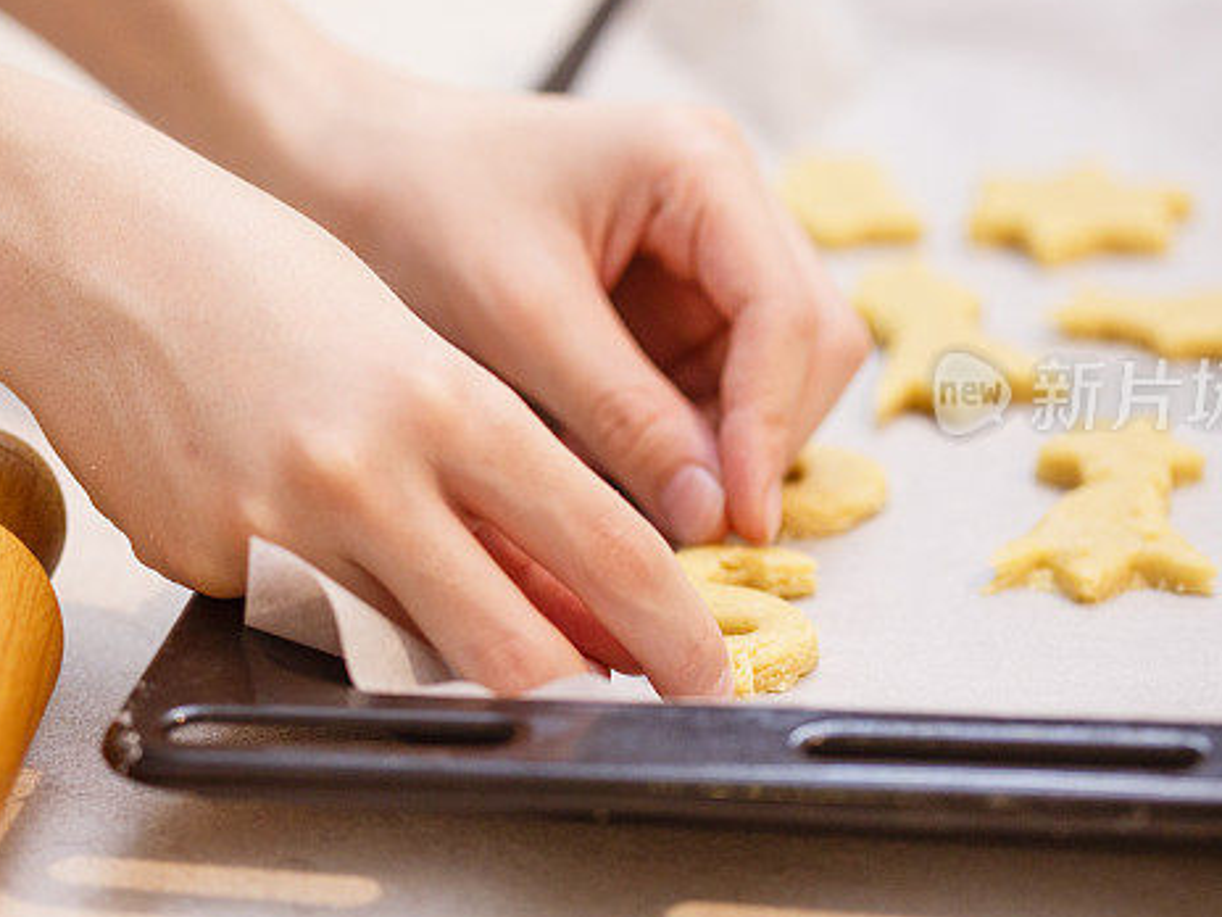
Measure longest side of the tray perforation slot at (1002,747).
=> Physically, the tray perforation slot at (1002,747) is about 7.0cm in length.
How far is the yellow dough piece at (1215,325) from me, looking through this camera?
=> From where the picture was taken, the yellow dough piece at (1215,325) is about 68.0cm away.
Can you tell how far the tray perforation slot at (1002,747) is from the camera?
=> In this image, the depth of the tray perforation slot at (1002,747) is roughly 47.2cm.
